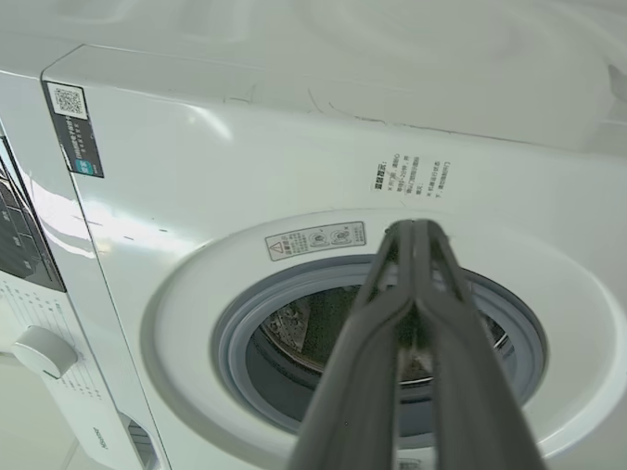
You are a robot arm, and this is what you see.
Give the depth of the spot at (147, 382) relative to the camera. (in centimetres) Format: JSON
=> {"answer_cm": 52.0}
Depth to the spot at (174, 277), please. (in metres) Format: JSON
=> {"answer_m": 0.417}
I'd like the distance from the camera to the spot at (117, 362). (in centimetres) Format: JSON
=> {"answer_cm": 50.5}
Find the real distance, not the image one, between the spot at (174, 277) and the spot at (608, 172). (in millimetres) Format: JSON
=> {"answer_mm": 349}
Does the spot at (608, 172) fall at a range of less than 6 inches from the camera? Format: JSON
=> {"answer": false}
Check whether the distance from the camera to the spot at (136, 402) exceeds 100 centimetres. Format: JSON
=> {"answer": false}
